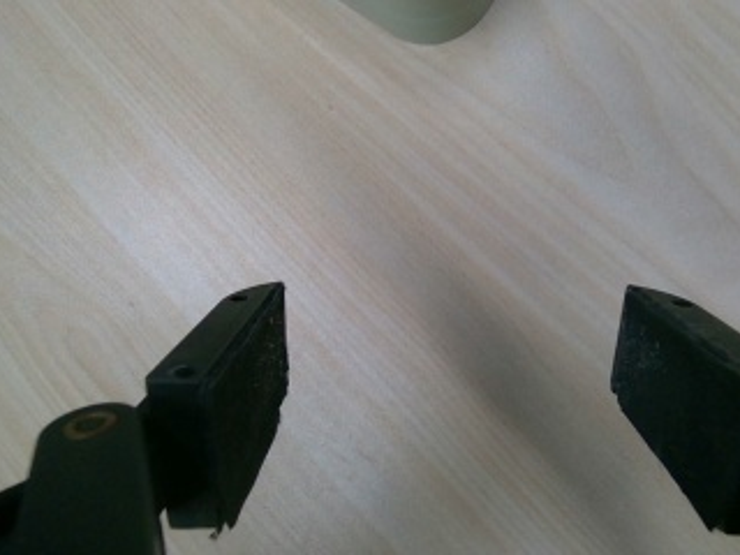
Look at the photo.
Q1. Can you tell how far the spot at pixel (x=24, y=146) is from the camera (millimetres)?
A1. approximately 182 mm

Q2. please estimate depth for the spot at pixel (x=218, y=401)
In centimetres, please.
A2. approximately 6.9 cm

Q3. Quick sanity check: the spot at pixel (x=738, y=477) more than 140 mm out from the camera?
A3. no

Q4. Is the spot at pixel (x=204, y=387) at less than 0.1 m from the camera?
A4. yes

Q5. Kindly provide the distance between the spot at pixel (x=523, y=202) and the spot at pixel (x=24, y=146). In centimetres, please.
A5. approximately 17.1 cm

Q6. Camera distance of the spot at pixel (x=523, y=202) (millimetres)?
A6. approximately 151 mm

